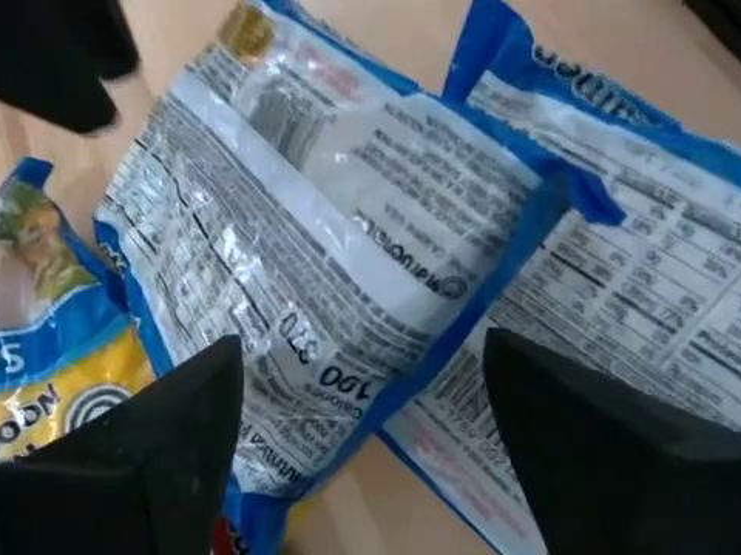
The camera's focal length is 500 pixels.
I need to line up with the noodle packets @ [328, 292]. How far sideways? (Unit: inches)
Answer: 0.3 in left.
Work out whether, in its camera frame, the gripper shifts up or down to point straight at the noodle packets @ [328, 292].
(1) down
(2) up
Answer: 2
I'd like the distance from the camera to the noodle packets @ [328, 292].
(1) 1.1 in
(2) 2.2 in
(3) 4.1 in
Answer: 3
